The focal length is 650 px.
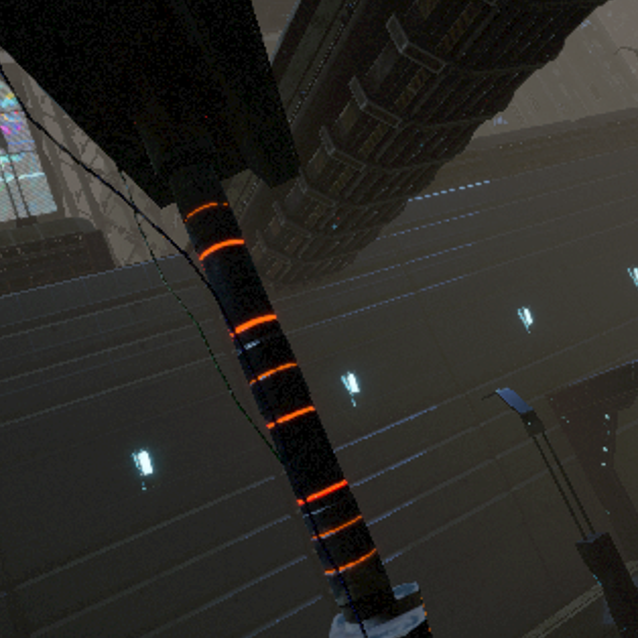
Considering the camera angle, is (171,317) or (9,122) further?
(9,122)

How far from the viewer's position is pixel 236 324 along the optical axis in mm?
3356

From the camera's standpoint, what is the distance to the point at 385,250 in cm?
1900

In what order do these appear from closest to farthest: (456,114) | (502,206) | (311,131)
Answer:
(456,114) < (311,131) < (502,206)

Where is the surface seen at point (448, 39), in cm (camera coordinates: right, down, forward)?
(182, -397, 915)

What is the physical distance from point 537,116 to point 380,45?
34.6 m

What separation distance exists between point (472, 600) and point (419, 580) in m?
1.63

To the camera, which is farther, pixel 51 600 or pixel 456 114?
pixel 51 600

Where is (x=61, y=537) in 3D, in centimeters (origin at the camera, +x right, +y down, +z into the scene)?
(-533, 450, 1344)

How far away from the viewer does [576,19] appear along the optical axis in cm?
968

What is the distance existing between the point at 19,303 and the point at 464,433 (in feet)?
38.5

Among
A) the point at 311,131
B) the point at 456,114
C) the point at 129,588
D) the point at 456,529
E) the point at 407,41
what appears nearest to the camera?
the point at 407,41

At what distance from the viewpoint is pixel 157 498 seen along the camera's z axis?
1442 cm

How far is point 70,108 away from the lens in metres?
3.47

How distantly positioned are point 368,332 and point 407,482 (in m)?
4.04

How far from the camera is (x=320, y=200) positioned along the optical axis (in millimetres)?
12920

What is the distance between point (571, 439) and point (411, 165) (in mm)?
10711

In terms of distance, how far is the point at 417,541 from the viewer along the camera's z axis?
1627 centimetres

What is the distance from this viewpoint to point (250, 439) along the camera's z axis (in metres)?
15.7

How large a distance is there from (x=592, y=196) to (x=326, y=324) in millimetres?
12178

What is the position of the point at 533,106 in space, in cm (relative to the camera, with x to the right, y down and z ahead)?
(1360, -1359, 4144)

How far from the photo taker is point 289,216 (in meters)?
13.9
